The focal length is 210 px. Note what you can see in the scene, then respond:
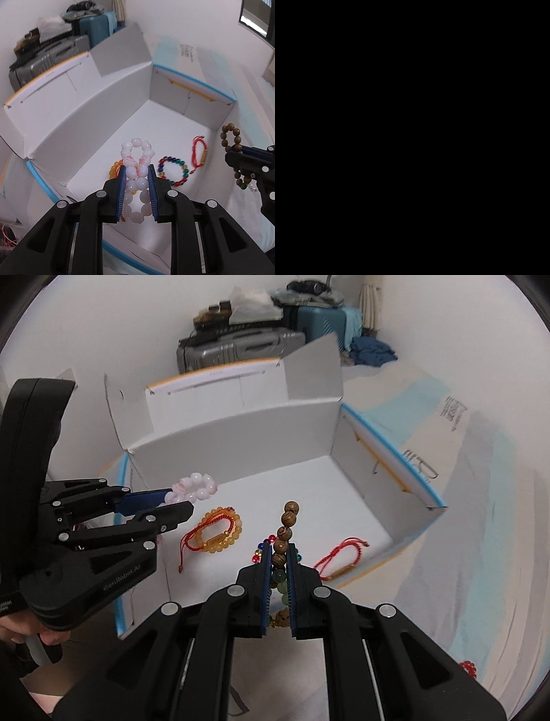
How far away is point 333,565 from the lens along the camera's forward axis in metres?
0.267

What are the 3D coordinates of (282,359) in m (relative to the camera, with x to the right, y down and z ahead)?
(0.006, -0.352, 0.452)

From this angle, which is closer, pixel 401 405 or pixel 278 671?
pixel 278 671

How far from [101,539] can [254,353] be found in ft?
2.295

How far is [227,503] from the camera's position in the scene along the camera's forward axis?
0.325 m

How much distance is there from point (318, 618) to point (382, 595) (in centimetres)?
23.5

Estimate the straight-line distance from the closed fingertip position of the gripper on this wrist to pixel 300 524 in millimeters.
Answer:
179

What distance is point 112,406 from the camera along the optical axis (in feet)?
0.654

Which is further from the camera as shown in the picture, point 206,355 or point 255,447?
point 206,355

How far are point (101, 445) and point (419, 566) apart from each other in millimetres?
1102

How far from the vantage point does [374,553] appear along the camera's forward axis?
27.7 cm

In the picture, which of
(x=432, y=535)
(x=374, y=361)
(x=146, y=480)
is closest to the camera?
(x=146, y=480)

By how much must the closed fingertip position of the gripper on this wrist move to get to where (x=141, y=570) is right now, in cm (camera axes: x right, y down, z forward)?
(-7.7, 0.3, -3.7)

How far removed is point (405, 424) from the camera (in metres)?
0.513

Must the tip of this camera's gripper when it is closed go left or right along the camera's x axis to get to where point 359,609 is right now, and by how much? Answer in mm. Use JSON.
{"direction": "right", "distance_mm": 29}

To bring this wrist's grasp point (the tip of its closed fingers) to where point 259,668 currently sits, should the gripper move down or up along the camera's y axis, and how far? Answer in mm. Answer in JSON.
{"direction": "down", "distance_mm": 161}

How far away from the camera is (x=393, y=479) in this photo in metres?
0.254

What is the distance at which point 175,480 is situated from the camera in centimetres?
30.1

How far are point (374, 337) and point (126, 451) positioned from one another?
122.0cm

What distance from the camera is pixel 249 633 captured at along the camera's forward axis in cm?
6.2

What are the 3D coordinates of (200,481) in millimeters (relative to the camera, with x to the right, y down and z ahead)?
(-74, -16, 186)

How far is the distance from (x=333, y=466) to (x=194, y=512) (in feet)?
0.838

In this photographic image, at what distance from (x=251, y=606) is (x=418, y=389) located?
953 millimetres

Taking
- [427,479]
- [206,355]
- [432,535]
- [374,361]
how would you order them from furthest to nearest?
[374,361] > [206,355] > [427,479] > [432,535]

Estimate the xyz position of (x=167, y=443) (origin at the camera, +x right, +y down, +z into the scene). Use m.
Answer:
(-0.152, -0.074, 0.251)

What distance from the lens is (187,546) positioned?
25.8cm

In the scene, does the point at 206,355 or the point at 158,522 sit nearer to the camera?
the point at 158,522
